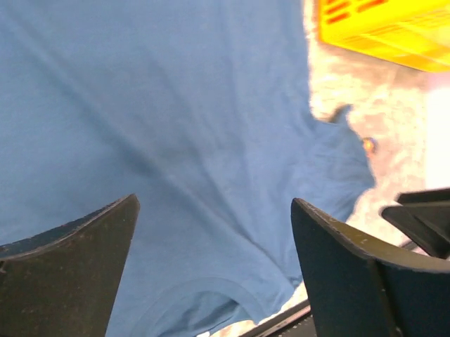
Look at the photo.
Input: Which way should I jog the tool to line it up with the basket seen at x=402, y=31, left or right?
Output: right
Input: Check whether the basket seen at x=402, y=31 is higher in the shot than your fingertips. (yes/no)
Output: Yes.
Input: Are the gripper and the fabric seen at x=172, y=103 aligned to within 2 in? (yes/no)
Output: No.
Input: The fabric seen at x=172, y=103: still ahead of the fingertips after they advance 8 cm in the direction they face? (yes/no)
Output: Yes.
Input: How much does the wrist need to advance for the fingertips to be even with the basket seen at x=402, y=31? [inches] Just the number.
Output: 11.5
